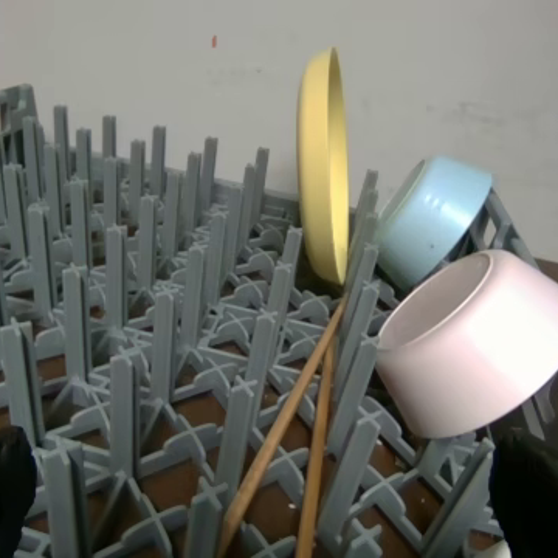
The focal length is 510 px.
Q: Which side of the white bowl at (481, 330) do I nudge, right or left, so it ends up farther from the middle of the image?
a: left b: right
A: a
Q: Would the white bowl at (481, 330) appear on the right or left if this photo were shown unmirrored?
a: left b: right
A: b
